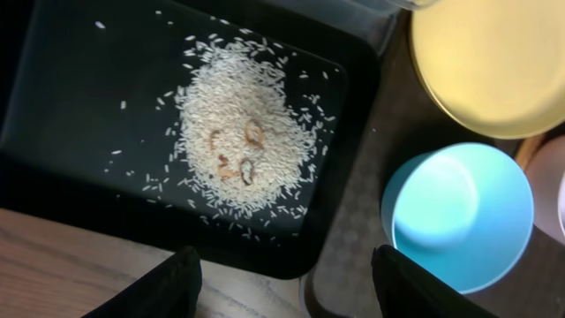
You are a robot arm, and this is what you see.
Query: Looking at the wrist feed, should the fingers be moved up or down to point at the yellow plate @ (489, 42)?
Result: That's a move up.
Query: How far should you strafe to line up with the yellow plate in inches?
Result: About 7.2 in right, I think.
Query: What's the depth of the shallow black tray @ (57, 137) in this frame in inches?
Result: Looks like 8.8 in.
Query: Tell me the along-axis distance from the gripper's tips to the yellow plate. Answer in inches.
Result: About 8.0 in along the axis.
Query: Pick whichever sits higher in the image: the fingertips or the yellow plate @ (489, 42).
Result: The yellow plate @ (489, 42) is higher in the image.
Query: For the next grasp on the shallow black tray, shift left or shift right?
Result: The answer is left.
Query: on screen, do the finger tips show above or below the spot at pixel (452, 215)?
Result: The finger tips appear below the spot at pixel (452, 215) in the photo.
